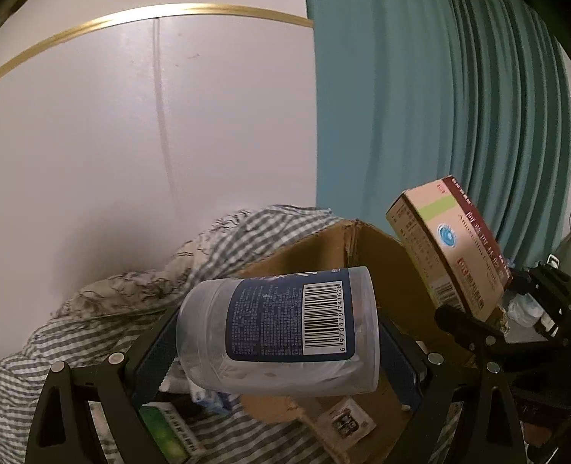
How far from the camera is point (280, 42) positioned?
13.00 inches

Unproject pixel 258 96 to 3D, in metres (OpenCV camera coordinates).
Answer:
(-0.046, -0.233, 0.356)

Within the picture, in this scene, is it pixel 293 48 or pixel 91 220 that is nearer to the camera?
pixel 91 220

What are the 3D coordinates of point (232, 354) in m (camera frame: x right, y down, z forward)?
(-0.019, 0.044, 0.075)

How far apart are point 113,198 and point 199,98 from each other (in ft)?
0.657

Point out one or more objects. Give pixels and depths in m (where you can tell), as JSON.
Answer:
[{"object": "green carton", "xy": [168, 435]}, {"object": "white wall", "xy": [131, 136], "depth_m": 0.262}, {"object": "striped blanket", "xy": [36, 369]}, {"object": "jar", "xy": [280, 331], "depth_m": 0.075}]

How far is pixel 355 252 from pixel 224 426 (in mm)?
280

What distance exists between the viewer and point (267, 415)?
128 millimetres

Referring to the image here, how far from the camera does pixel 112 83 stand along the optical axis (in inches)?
8.17

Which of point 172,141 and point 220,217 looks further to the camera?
point 220,217

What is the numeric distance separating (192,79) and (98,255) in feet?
1.013

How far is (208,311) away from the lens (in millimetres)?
86

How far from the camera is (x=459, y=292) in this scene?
0.096 meters

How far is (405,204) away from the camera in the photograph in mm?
117

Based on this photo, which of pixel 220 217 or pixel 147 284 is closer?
pixel 147 284

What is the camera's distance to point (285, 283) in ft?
0.300

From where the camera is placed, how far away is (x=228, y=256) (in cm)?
35.6

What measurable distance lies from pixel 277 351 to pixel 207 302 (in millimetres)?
35
